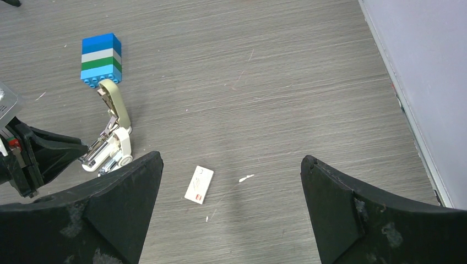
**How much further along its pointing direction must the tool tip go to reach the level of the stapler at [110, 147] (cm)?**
Approx. 16 cm

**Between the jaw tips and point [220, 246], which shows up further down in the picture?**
Point [220, 246]

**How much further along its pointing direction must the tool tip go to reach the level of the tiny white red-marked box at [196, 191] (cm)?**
Approx. 9 cm

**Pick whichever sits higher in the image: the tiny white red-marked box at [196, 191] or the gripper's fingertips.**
The gripper's fingertips

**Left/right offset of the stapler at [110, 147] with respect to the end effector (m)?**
Left 0.21 m

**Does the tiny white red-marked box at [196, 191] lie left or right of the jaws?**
Left

